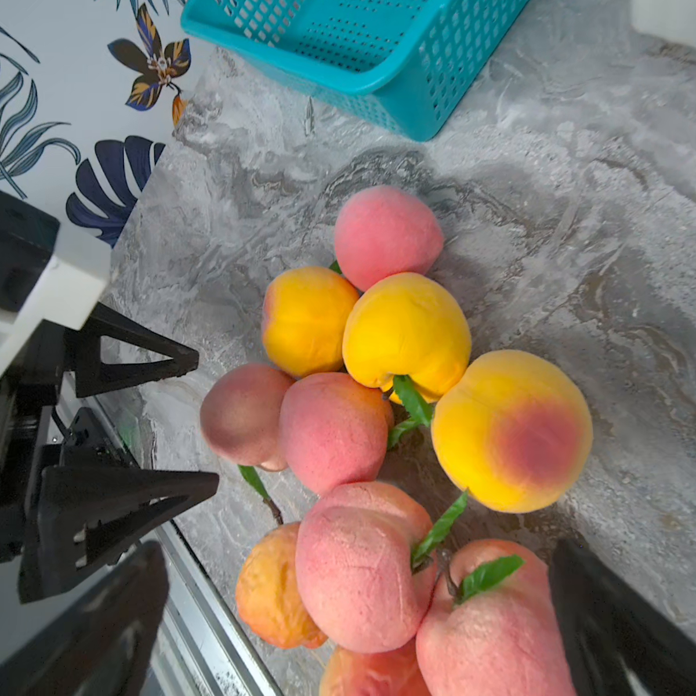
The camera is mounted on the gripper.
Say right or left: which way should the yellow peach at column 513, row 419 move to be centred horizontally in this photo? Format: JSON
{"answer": "left"}
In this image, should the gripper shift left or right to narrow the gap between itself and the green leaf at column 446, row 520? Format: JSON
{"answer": "right"}
